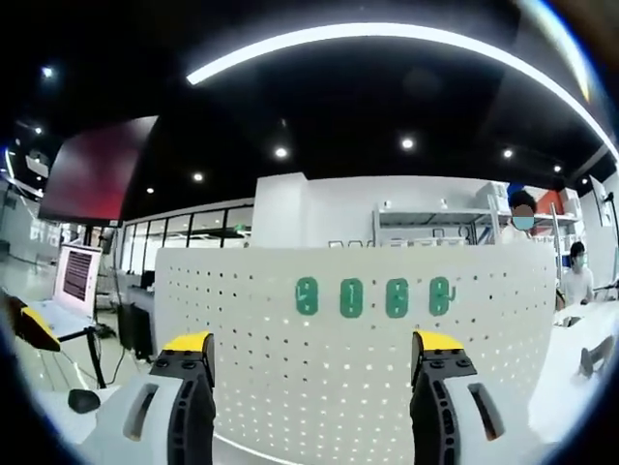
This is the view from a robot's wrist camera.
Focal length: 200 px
[INFO] the point at (x=208, y=209) z-depth: 407 centimetres
[INFO] the point at (x=482, y=298) camera distance: 18 centimetres
[INFO] more distant of the point at (x=298, y=70) / the point at (x=479, y=219): The point at (x=479, y=219)
